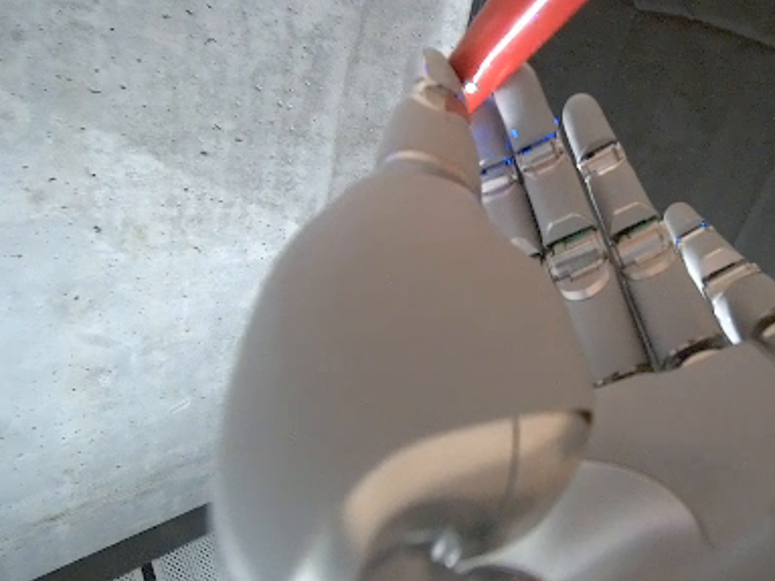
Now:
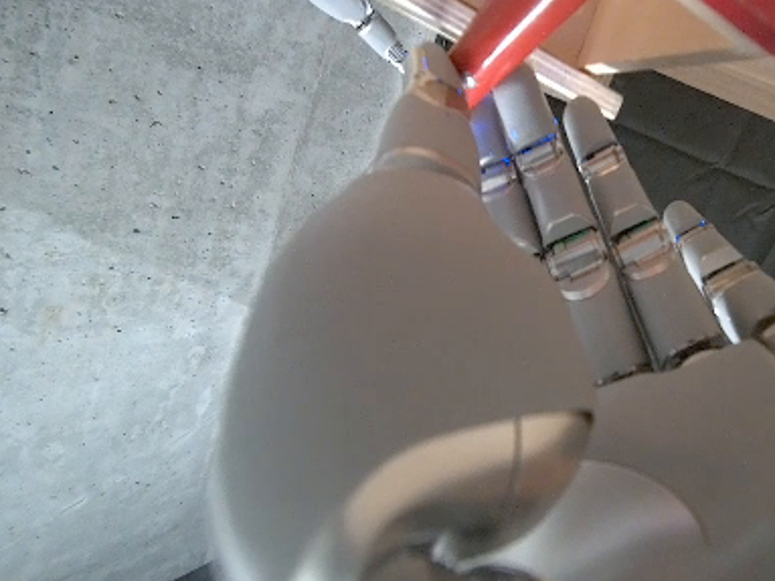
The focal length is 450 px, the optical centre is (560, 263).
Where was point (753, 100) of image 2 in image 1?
out of view
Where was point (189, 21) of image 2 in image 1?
out of view
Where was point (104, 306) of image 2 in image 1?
[183, 227]
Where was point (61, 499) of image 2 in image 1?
[169, 399]
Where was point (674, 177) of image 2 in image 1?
[759, 79]
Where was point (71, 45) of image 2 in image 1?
out of view
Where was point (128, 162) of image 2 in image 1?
[188, 82]
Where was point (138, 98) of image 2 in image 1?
[190, 12]
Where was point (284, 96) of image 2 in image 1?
[332, 9]
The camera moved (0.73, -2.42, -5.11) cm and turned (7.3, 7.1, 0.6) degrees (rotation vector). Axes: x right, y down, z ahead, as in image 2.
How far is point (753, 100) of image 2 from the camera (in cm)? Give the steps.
In image 1: out of view, so can't triangulate
Estimated depth ≈ 55.1 cm
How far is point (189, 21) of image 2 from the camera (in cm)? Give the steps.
In image 1: out of view, so can't triangulate
Estimated depth ≈ 71.4 cm
